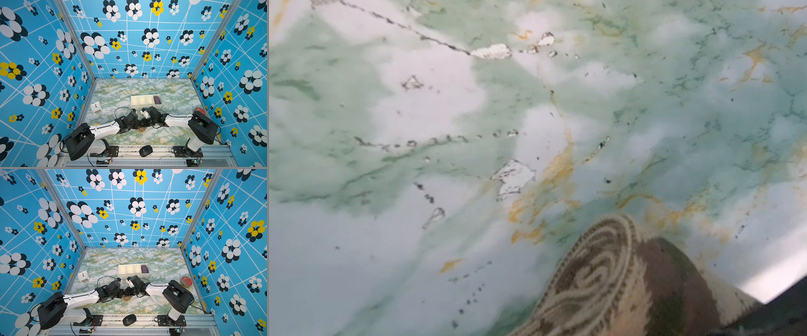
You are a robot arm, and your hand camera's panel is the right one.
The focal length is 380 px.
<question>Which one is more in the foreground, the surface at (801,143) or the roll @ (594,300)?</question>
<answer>roll @ (594,300)</answer>
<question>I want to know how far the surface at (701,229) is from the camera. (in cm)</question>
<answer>13.4</answer>
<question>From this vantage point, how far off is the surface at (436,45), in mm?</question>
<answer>112</answer>
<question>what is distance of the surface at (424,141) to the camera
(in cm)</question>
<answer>11.1</answer>
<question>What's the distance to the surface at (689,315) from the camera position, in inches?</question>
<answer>3.8</answer>
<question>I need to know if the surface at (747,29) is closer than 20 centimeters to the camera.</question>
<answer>Yes.</answer>
